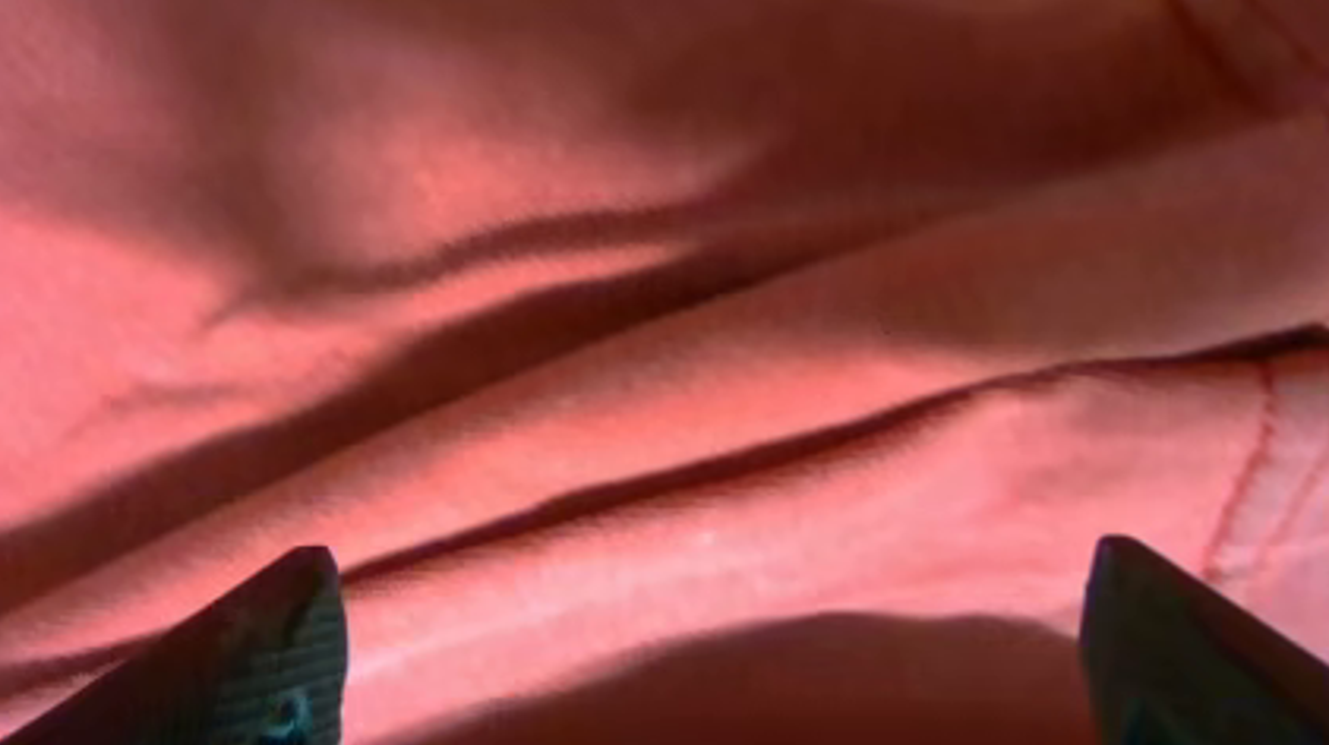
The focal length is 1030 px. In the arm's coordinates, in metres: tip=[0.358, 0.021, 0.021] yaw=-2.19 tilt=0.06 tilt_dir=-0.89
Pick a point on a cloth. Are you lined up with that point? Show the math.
Cloth: pixel (544, 146)
Spot straight below the gripper: (703, 484)
Error right in the image ≈ -0.017 m
Error up in the image ≈ 0.038 m
Image right, in the arm's axes = (cos(yaw), sin(yaw)) = (cos(-2.19), sin(-2.19)) = (-0.580, -0.814)
Image up, in the arm's axes = (-sin(yaw), cos(yaw)) = (0.814, -0.580)
Move = error right × image right + error up × image up = -0.017 × (-0.580, -0.814) + 0.038 × (0.814, -0.580) = (0.041, -0.008) m
New position = tip + move = (0.358, 0.021) + (0.041, -0.008) = (0.399, 0.013) m
Length of the move = √(0.041² + (-0.008)²) = 0.042 m
Lined up (within 0.02 m)? 0.042 ≥ 0.02, so no
